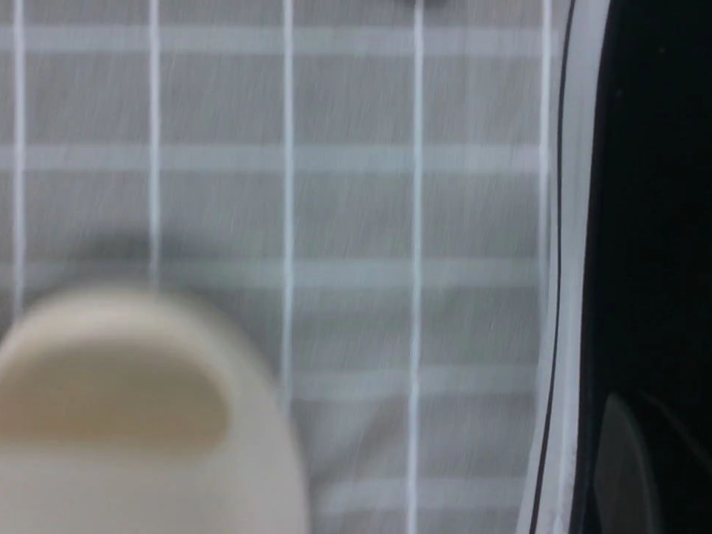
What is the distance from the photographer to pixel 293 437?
244 millimetres

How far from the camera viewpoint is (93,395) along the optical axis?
0.235 metres

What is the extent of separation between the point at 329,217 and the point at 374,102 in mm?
47

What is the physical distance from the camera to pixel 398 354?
25.3 cm

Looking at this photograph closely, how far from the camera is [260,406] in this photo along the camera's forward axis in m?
0.238

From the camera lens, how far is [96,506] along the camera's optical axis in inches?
8.87

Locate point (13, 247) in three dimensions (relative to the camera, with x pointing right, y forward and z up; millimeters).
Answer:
(-124, 252, 7)

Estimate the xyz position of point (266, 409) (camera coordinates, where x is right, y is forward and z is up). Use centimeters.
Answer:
(-3.2, 23.9, -5.0)

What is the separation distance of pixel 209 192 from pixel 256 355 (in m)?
0.063

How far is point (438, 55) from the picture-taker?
0.837ft

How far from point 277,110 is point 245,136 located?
0.016 meters

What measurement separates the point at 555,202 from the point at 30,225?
0.640 feet

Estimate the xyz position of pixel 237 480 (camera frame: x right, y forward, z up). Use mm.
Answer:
(-40, 229, -72)

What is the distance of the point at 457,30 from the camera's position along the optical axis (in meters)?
0.255

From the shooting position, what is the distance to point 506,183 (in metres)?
0.255

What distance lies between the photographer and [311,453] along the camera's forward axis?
25.2cm

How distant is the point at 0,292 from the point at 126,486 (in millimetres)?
86

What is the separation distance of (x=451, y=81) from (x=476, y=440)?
0.450 feet
